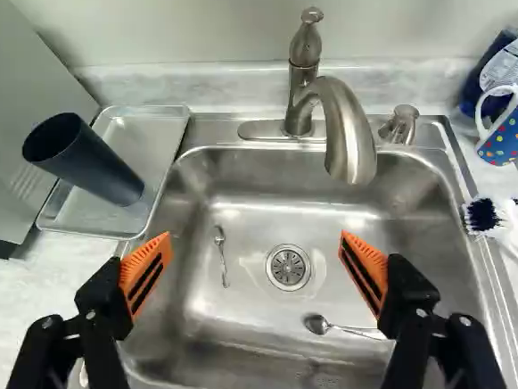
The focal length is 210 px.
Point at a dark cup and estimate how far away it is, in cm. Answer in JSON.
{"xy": [73, 154], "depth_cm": 28.4}
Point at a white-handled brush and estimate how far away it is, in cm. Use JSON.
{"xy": [489, 217], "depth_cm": 30.0}
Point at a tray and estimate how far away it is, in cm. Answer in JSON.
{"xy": [144, 134], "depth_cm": 51.2}
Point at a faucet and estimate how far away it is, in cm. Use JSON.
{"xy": [350, 150], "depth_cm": 20.7}
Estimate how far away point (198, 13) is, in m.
0.383
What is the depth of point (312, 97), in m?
0.298
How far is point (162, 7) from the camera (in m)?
0.380
